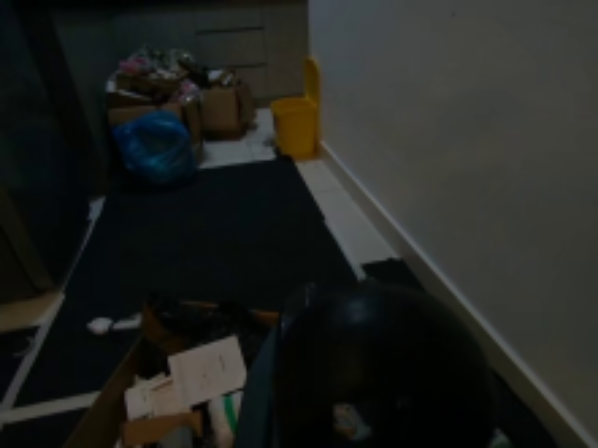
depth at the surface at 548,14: 22 inches
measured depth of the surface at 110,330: 38 inches
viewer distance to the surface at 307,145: 71 inches
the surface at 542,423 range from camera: 27 inches
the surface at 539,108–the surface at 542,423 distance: 22 inches
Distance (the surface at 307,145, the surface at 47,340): 50 inches
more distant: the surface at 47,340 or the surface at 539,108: the surface at 47,340
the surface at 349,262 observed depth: 45 inches
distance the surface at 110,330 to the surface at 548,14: 44 inches
